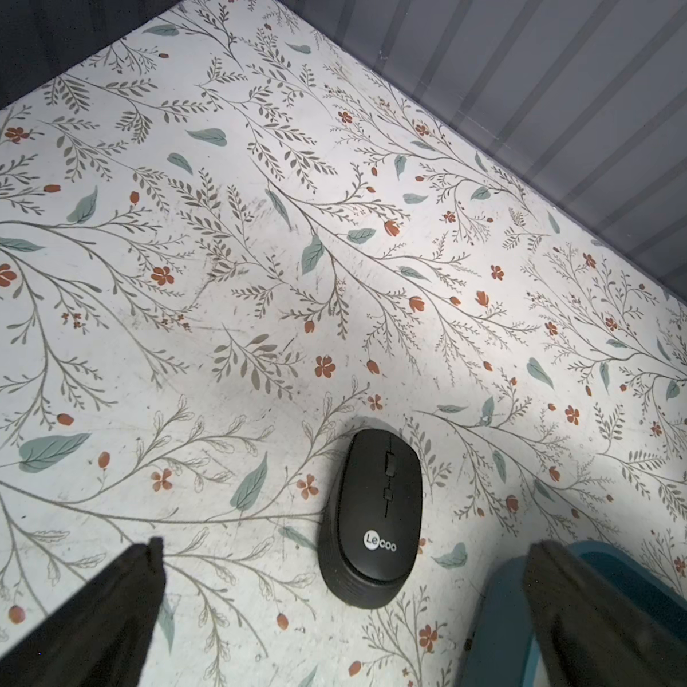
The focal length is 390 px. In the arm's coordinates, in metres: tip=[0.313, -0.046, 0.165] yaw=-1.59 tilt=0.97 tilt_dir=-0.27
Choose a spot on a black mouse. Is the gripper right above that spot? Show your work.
Black mouse: pixel (367, 545)
Where the gripper would land: (251, 552)
Gap right in the picture ≈ 0.061 m
Gap up in the picture ≈ 0.003 m
Picture right, in the arm's axes = (cos(yaw), sin(yaw)) = (cos(-1.59), sin(-1.59)) = (-0.019, -1.000)
Picture up, in the arm's axes = (-sin(yaw), cos(yaw)) = (1.000, -0.019)
Move = gap right * picture right + gap up * picture up = 0.061 * (-0.019, -1.000) + 0.003 * (1.000, -0.019) = (0.002, -0.061) m
New position = tip + move = (0.313, -0.046) + (0.002, -0.061) = (0.315, -0.107) m
Length of the move = sqrt(0.002^2 + (-0.061)^2) = 0.061 m
Lined up (within 0.02 m)? 0.061 >= 0.02, so no
